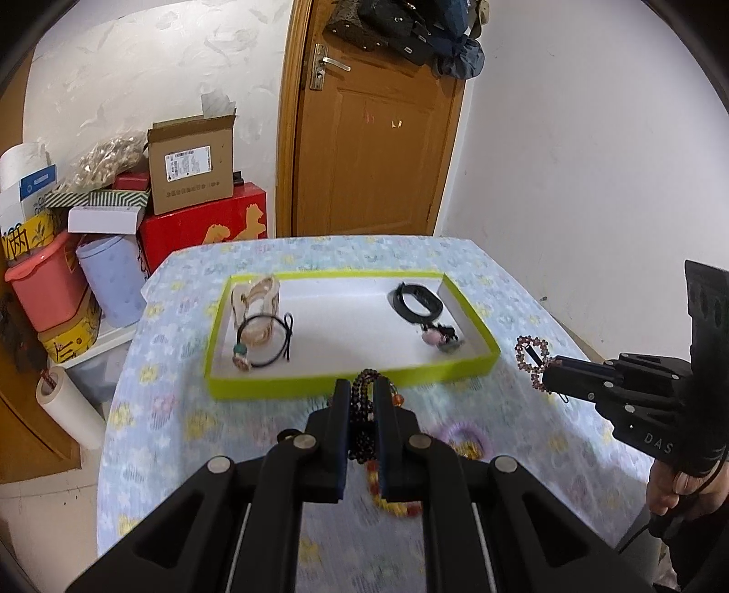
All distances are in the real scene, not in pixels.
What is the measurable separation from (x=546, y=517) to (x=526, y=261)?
142.0cm

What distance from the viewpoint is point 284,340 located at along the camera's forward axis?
25.8cm

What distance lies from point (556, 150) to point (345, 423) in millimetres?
1377

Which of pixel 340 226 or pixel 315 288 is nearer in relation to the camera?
pixel 315 288

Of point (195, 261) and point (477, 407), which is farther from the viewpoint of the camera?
point (195, 261)

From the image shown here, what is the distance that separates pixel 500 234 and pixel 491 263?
960 millimetres

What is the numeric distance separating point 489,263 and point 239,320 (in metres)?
0.447

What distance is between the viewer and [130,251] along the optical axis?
0.528 meters

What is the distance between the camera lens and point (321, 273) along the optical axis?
0.333 m

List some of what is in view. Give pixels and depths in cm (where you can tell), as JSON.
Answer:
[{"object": "black band", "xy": [414, 303]}, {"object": "clip", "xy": [531, 360], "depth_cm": 17.4}, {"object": "green-rimmed tray", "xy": [319, 386], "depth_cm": 22.3}, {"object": "dark beaded bracelet", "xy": [363, 410]}, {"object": "purple coil tie", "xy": [467, 434]}]

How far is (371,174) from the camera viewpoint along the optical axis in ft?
3.541

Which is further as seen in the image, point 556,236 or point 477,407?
point 556,236

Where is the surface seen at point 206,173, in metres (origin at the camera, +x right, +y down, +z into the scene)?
(-0.423, -0.382, 0.616)

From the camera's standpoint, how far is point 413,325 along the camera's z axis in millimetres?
323

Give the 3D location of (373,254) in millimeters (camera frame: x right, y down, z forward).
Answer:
(22, -95, 452)

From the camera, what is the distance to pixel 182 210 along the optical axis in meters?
0.618

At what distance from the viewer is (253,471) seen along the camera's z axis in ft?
0.230

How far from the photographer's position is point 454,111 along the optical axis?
3.558 ft
